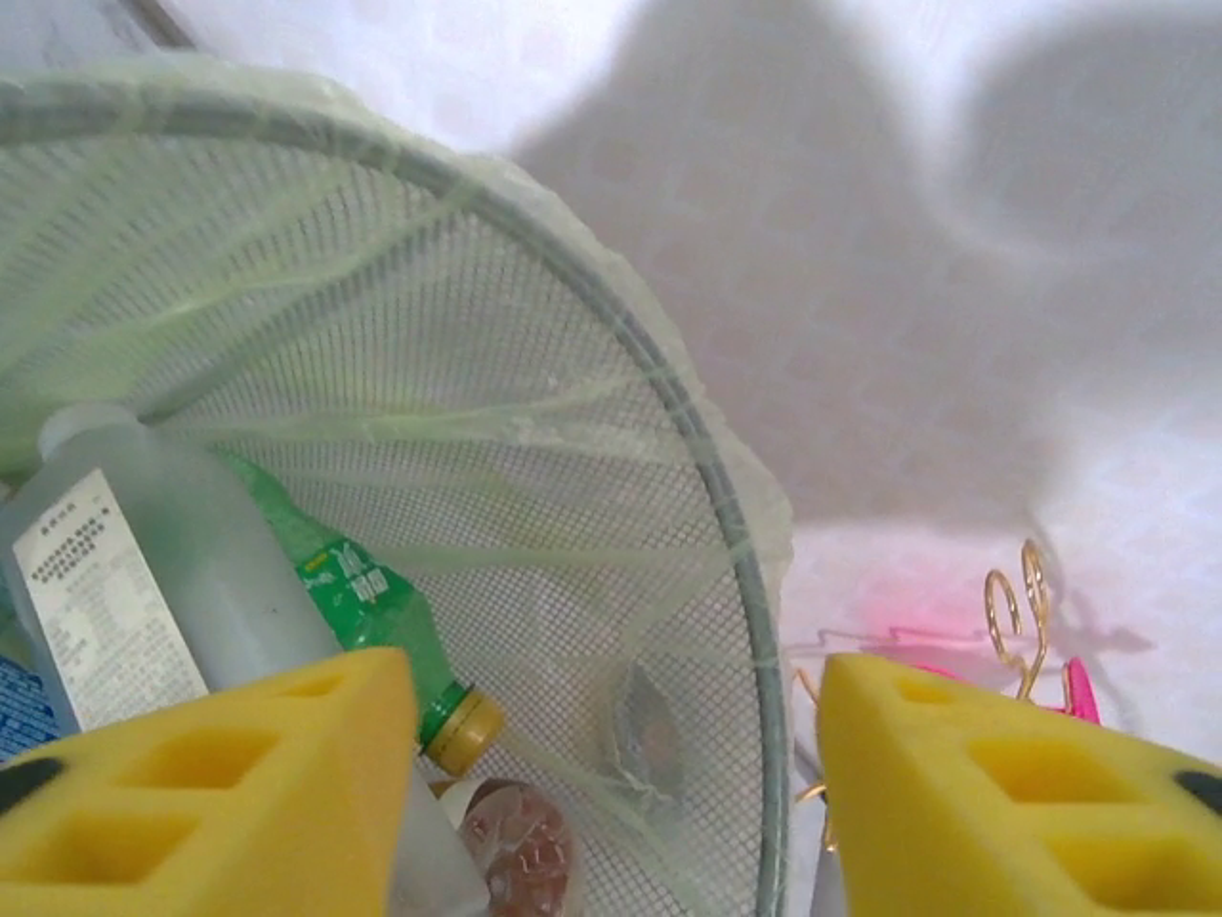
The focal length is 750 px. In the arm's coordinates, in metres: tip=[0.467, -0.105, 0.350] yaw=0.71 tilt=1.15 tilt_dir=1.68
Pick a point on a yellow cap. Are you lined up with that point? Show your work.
Yellow cap: at (464, 732)
Going straight down, the gripper lands at: (116, 692)
Error right in the picture ≈ 0.095 m
Error up in the picture ≈ -0.009 m
Picture right, in the arm's axes = (cos(yaw), sin(yaw)) = (cos(0.71), sin(0.71)) = (0.758, 0.652)
Picture up, in the arm's axes = (-sin(yaw), cos(yaw)) = (-0.652, 0.758)
Move = error right × picture right + error up × picture up = 0.095 × (0.758, 0.652) + (-0.009) × (-0.652, 0.758) = (0.078, 0.055) m
Target = tip + move = (0.467, -0.105) + (0.078, 0.055) = (0.545, -0.050) m
Distance to move = √(0.078² + 0.055²) = 0.095 m
Lined up (within 0.02 m)? 0.095 ≥ 0.02, so no
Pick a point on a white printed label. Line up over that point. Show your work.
White printed label: at (115, 575)
Going straight down, the gripper lands at: (116, 692)
Error right in the picture ≈ -0.003 m
Error up in the picture ≈ 0.030 m
Picture right, in the arm's axes = (cos(yaw), sin(yaw)) = (cos(0.71), sin(0.71)) = (0.758, 0.652)
Picture up, in the arm's axes = (-sin(yaw), cos(yaw)) = (-0.652, 0.758)
Move = error right × picture right + error up × picture up = -0.003 × (0.758, 0.652) + 0.030 × (-0.652, 0.758) = (-0.022, 0.021) m
Target = tip + move = (0.467, -0.105) + (-0.022, 0.021) = (0.445, -0.084) m
Distance to move = √((-0.022)² + 0.021²) = 0.030 m
Lined up before moving (within 0.02 m)? 0.030 ≥ 0.02, so no
